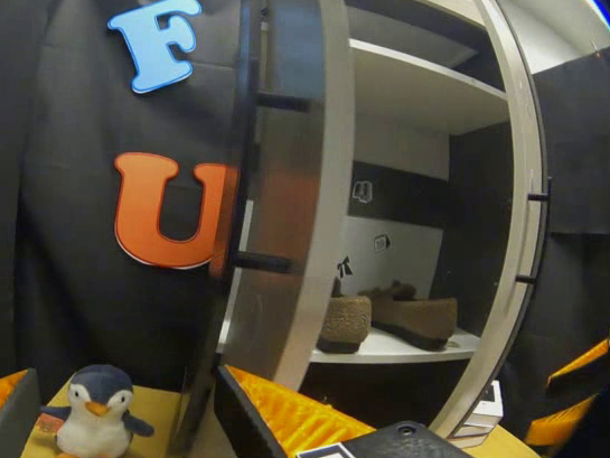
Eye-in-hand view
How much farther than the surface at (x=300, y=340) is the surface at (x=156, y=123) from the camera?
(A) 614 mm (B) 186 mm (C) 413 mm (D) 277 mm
A
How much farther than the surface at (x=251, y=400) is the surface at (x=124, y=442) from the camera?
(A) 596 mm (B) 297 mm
B
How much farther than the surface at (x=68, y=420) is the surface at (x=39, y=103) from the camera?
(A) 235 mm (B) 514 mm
A
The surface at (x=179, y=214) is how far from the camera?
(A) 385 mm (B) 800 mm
B
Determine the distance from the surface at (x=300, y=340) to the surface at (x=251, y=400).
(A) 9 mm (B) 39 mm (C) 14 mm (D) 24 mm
B
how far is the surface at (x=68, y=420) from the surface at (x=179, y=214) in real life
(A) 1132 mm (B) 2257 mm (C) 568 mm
C
